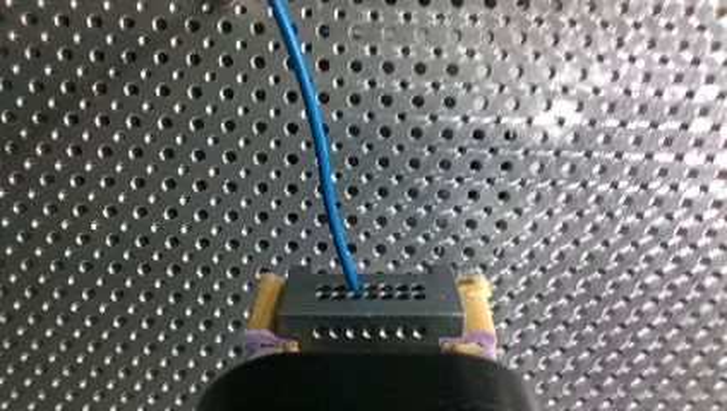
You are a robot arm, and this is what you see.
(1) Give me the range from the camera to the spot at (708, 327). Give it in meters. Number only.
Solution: 0.363
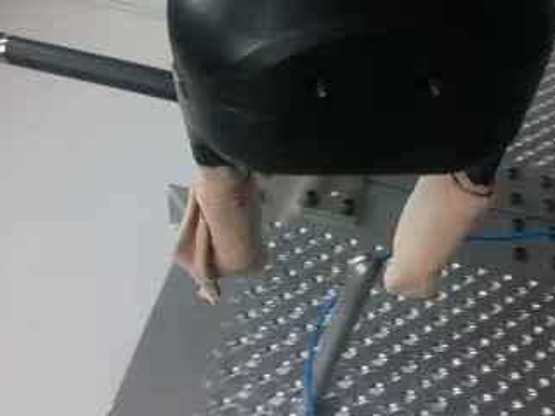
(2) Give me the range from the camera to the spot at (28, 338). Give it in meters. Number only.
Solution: 0.842
